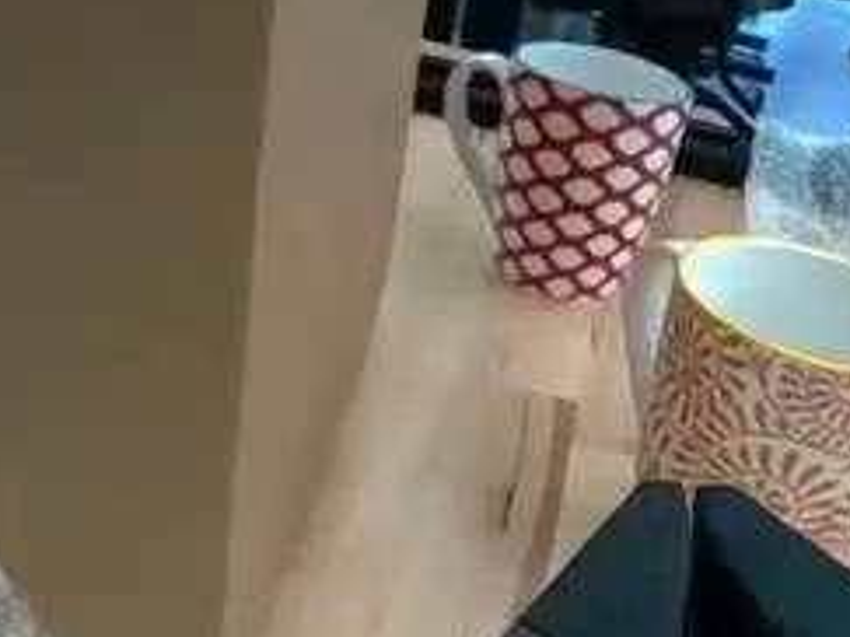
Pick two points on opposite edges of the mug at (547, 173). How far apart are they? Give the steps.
Physical span ≈ 11.3 cm
Edge pixels: (517, 285), (582, 45)
Span in pixels = √((582 − 517)² + (285 − 45)²) = 249 px
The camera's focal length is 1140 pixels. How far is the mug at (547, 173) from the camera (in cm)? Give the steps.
Distance = focal length × physical span / span in pixels = 1140 × 11.3 / 249 = 51.7 cm
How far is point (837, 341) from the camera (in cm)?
34.6
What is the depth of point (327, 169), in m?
0.27
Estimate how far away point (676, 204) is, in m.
0.67
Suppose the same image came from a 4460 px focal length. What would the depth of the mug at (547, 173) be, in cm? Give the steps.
Distance = focal length × physical span / span in pixels = 4460 × 11.3 / 249 = 202.4 cm
